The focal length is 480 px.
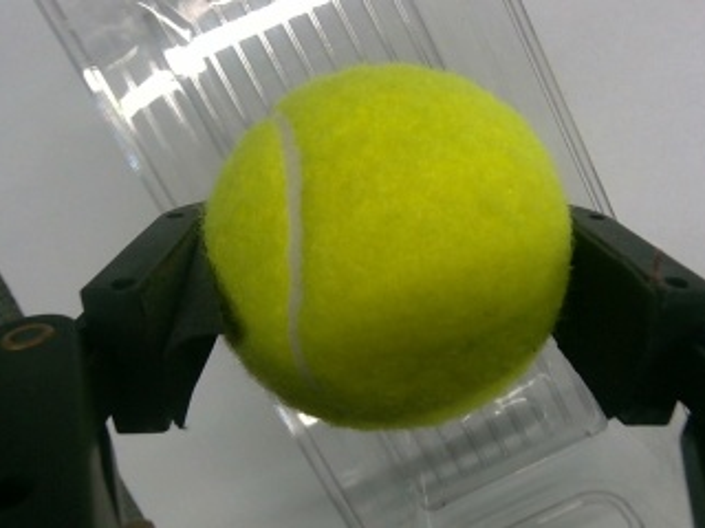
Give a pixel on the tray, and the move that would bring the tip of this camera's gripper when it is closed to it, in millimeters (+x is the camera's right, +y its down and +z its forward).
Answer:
(223,67), offset (-55, -70, 74)

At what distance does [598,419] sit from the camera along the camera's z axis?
204 millimetres

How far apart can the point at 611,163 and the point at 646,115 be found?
2.2 centimetres

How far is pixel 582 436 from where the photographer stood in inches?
8.07

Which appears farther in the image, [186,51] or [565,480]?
[565,480]

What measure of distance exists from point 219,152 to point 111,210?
50 millimetres

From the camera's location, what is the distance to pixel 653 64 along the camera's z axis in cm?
18.0

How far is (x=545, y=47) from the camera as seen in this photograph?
179 mm

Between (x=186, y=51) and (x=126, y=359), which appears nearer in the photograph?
(x=126, y=359)

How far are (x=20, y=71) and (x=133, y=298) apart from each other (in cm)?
16.9

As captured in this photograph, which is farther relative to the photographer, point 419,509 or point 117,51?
point 419,509

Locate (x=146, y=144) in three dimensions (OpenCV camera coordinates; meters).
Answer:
(-0.080, -0.047, 0.187)

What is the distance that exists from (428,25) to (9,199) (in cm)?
17.9

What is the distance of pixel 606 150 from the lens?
185mm

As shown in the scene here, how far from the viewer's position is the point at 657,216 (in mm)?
189

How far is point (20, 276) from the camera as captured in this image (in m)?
0.199

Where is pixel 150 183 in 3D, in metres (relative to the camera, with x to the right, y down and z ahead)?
(-0.080, -0.032, 0.190)

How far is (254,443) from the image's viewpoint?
0.679 ft
